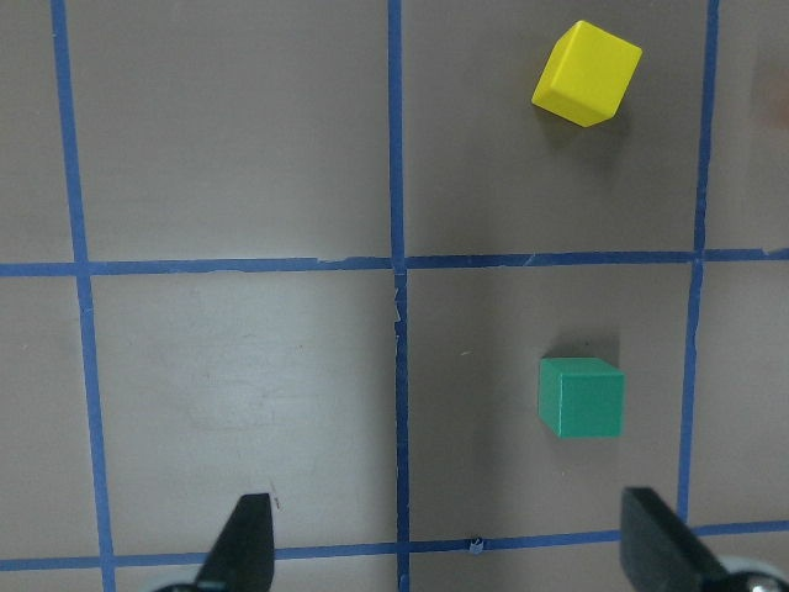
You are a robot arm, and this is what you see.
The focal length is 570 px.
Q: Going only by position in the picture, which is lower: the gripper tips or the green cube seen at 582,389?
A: The gripper tips
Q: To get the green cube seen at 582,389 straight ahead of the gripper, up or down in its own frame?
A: Down
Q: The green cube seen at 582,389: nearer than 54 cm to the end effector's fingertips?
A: Yes
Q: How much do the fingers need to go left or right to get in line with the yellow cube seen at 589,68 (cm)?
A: Right by 11.6 cm
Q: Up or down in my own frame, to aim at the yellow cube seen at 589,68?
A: Up
